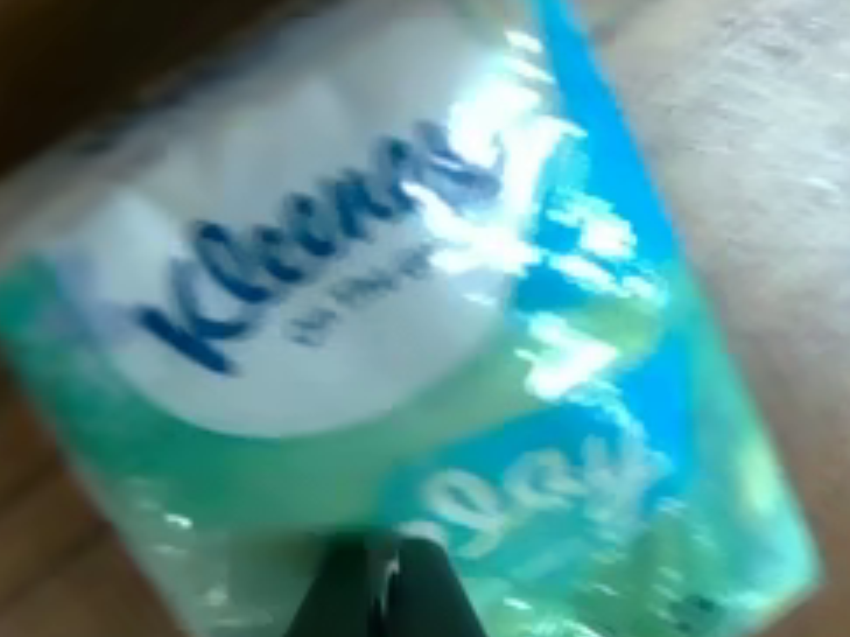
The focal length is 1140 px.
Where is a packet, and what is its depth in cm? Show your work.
Pixel: (334, 292)
Edge pixels: (135, 555), (672, 239)
Apparent size = sqrt((672 - 135)**2 + (555 - 239)**2) = 623 px
Real size ~ 5.1 cm
Depth = focal length * real size / apparent size = 1140 * 5.1 / 623 = 9.3 cm
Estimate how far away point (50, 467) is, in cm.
11.1
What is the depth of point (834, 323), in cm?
14.4
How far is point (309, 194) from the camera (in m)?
0.084
